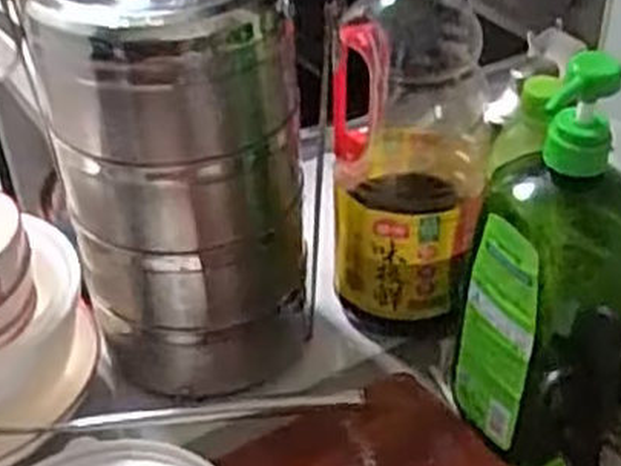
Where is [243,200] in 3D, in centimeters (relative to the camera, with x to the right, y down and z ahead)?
(-3.9, -1.9, 57.9)

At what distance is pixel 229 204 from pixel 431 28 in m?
0.18

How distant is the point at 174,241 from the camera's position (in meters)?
0.59

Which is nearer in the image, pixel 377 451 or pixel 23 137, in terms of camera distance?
pixel 377 451

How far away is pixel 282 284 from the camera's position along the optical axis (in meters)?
0.63

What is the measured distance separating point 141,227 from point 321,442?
0.638 feet

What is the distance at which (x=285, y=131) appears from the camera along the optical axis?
23.11 inches

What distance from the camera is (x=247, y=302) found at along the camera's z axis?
2.034 feet

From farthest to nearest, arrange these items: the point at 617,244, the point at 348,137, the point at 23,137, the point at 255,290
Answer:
the point at 23,137
the point at 348,137
the point at 255,290
the point at 617,244

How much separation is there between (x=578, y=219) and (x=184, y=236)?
0.762ft

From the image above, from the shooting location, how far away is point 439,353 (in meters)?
0.72

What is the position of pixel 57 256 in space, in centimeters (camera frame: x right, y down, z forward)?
(-17.3, 1.7, 68.1)

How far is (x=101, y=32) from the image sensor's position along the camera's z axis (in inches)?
20.29

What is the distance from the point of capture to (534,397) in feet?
1.95

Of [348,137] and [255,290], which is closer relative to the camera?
[255,290]

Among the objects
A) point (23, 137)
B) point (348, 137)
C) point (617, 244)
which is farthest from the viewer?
point (23, 137)

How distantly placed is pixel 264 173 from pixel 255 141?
2.2 cm

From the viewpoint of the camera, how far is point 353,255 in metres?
0.69

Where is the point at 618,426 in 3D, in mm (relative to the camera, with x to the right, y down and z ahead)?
(201, 127, 605)

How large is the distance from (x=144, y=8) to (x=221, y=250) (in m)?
0.15

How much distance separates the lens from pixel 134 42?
0.51 meters

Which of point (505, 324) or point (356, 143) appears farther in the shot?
point (356, 143)

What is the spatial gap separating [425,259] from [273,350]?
12.3 cm
